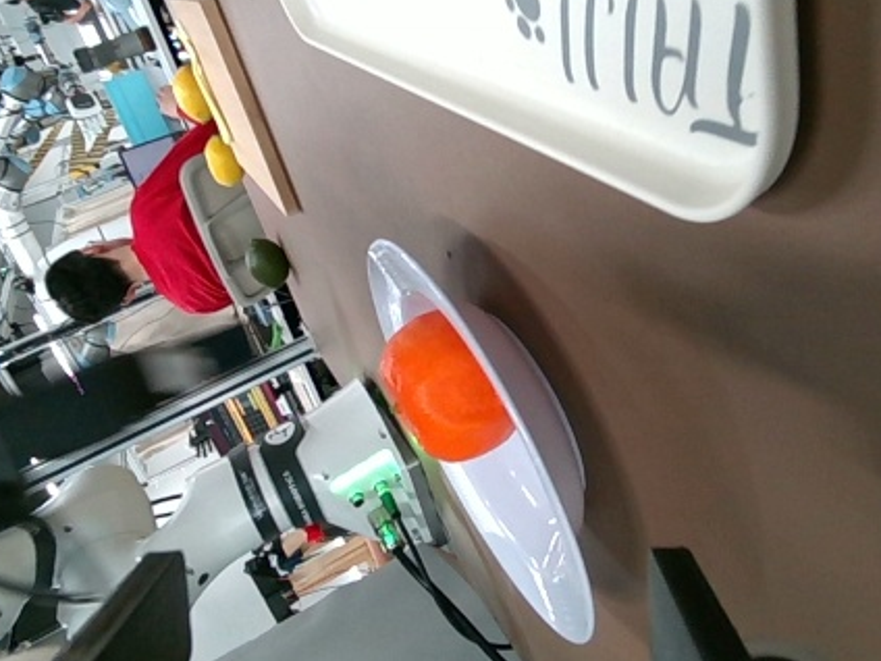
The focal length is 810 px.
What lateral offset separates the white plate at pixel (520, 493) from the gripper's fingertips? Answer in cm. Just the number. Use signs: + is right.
+4.0
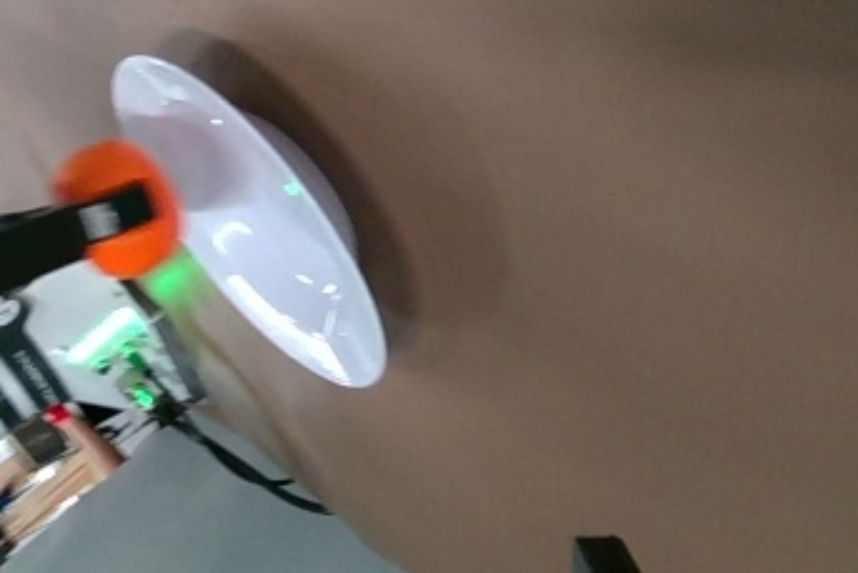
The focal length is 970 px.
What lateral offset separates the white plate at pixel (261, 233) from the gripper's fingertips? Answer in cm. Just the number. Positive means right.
-4.1
